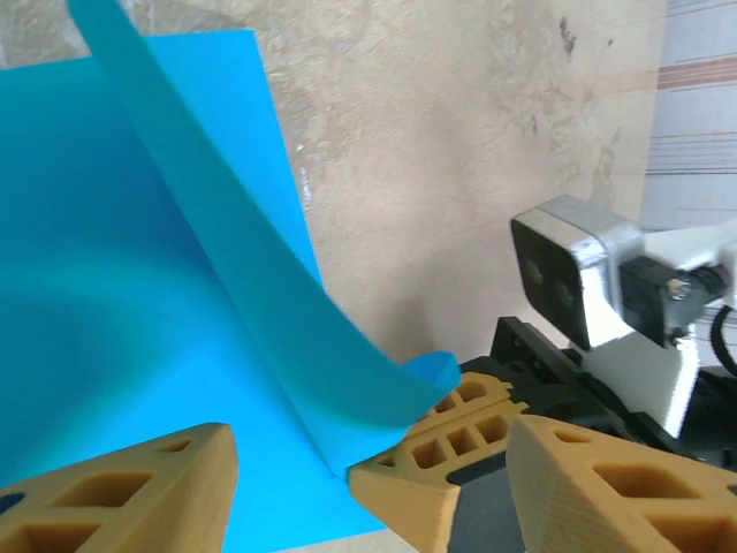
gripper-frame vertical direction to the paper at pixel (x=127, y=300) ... up
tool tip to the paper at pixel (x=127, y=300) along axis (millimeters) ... 20
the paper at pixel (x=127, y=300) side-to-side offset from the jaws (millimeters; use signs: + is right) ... -55
